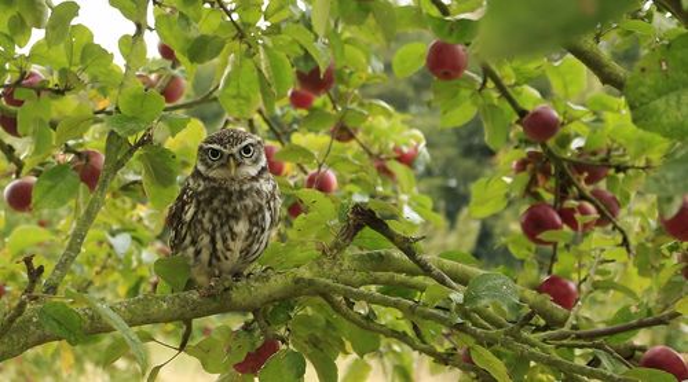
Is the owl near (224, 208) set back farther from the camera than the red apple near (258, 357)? yes
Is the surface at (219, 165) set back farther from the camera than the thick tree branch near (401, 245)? yes
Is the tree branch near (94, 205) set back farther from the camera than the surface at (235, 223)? no
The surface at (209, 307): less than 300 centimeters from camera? yes
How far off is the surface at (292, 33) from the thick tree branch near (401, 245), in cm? 33.7 centimeters
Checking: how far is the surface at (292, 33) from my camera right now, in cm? 168.0 centimeters
